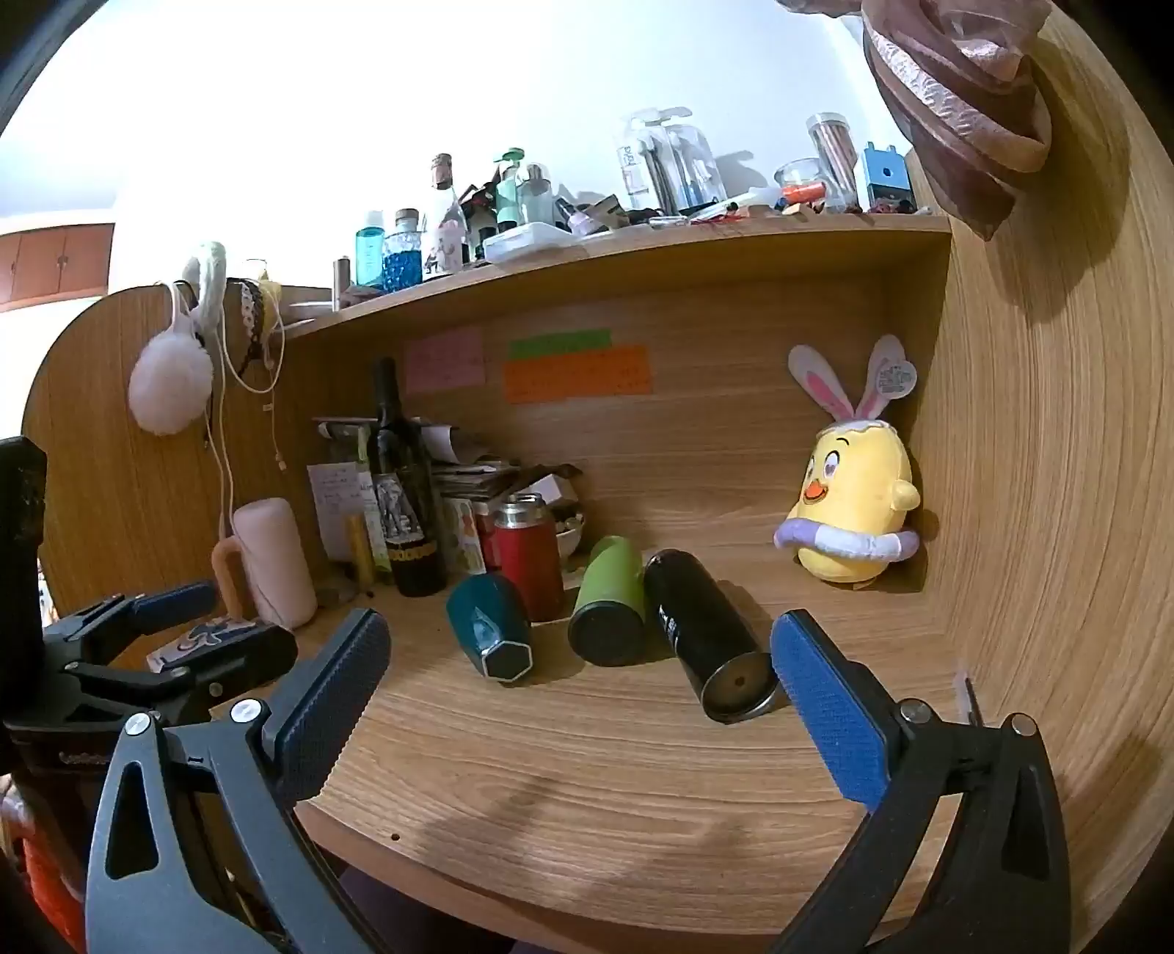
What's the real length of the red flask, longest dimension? 13.5 cm
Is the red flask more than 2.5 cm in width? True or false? true
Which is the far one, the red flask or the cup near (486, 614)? the red flask
